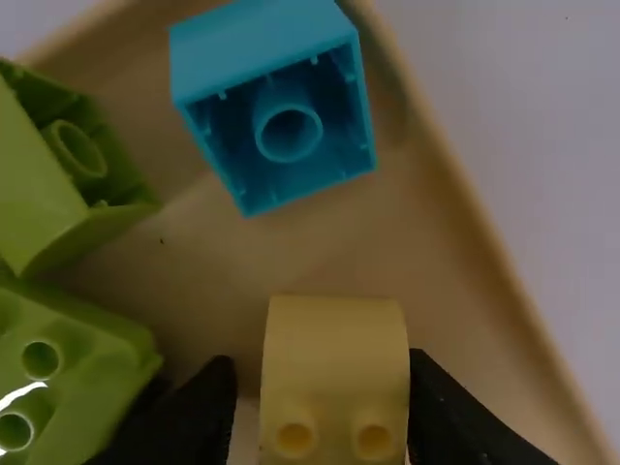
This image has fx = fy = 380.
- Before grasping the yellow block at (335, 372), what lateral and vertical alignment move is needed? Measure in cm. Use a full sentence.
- Depth aside, aligning with the yellow block at (335, 372) needs a move of 0.3 cm to the right and 1.0 cm up.
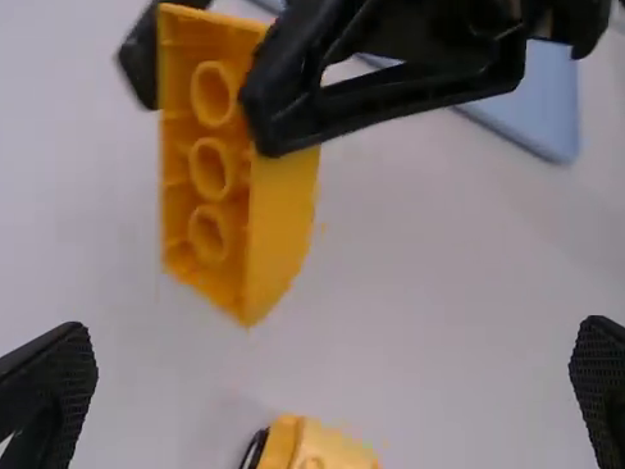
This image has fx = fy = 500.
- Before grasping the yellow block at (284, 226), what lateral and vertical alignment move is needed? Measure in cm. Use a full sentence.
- Depth aside, aligning with the yellow block at (284, 226) needs a move of 1.0 cm to the left and 2.1 cm up.
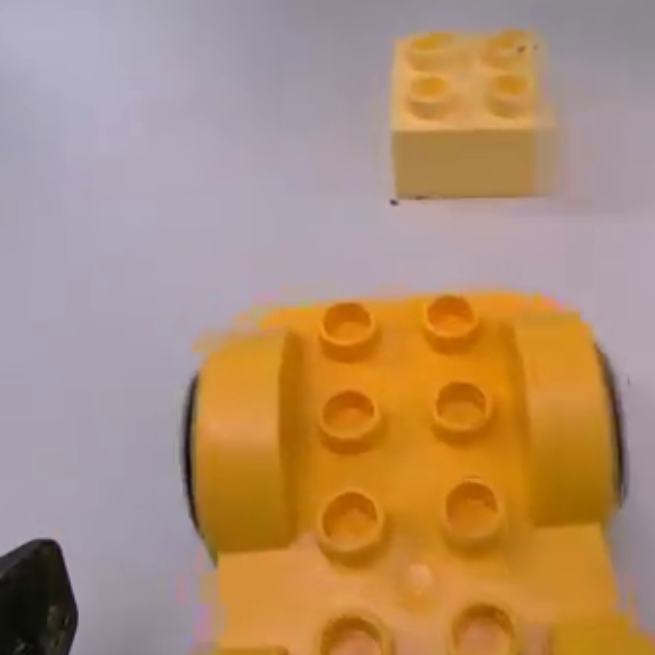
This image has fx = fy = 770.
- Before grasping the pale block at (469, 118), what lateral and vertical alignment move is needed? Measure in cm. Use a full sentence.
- Depth aside, aligning with the pale block at (469, 118) needs a move of 0.5 cm to the right and 3.7 cm up.
